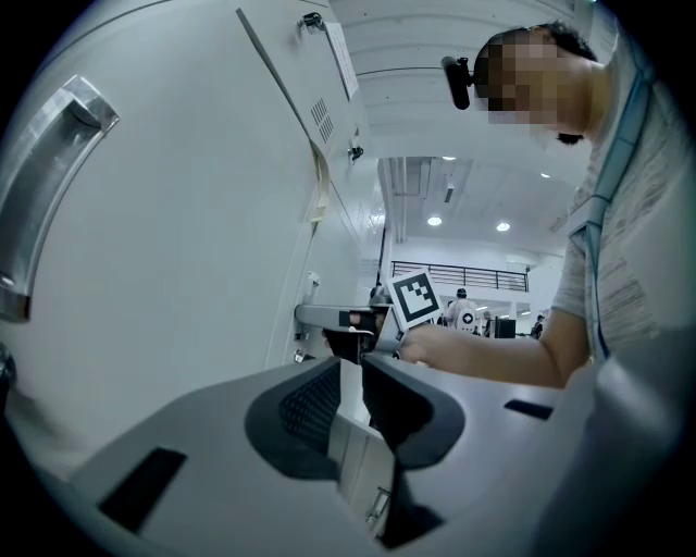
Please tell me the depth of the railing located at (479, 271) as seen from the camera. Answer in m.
It's about 4.768 m away.
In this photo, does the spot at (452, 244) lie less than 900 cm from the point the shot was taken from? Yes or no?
Yes
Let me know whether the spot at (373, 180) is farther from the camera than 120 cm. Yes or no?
No
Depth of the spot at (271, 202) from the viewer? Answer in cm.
Maybe 15.6 cm.
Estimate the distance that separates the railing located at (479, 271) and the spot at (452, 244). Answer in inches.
It comes to 52.0 in.
